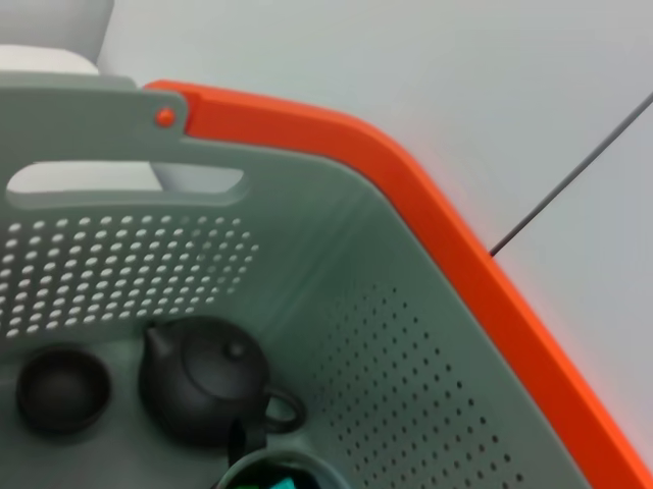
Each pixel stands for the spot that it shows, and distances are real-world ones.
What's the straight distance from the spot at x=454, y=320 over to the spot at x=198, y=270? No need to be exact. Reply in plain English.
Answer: The distance of the spot at x=454, y=320 from the spot at x=198, y=270 is about 0.15m.
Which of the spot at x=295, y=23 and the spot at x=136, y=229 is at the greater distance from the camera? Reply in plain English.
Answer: In terms of distance to the camera, between the spot at x=295, y=23 and the spot at x=136, y=229 the larger belongs to the spot at x=295, y=23.
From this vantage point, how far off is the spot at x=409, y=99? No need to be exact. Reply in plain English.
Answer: As far as I can tell, the spot at x=409, y=99 is 0.33m from the camera.
